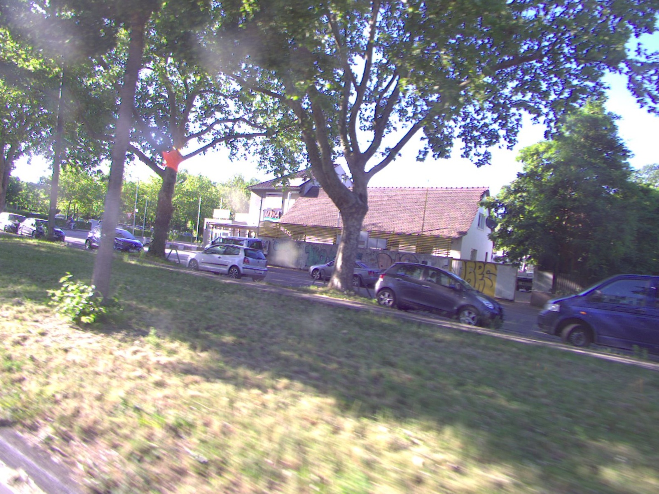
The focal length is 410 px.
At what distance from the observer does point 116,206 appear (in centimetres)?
561

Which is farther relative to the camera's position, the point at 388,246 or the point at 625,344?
the point at 388,246

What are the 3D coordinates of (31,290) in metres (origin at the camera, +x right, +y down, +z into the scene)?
(-5.52, 0.77, 7.58)

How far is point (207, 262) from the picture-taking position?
17.5 meters

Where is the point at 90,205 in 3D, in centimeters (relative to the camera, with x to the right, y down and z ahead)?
(-4281, -720, 7350)

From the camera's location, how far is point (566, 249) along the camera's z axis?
70.8ft

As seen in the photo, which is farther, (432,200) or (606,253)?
(432,200)

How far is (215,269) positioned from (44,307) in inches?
431

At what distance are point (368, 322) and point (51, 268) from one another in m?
8.89

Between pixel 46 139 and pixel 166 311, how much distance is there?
31391 mm

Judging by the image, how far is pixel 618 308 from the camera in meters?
8.99

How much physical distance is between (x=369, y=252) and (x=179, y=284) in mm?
17258

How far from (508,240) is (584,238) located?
3664 millimetres

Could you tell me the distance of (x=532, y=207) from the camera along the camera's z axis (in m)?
22.8

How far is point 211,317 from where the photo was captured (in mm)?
7059

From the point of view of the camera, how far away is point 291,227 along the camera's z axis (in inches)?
1323

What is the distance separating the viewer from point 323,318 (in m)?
8.14

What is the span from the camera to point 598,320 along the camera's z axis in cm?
915

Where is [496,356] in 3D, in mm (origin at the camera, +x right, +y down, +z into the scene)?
(2541, 1608, 6105)

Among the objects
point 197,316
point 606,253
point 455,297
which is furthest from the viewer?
point 606,253

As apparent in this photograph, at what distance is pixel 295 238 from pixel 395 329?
23133 millimetres

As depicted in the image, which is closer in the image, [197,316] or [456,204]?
[197,316]

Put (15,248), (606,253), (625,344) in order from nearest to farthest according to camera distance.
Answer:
1. (625,344)
2. (15,248)
3. (606,253)
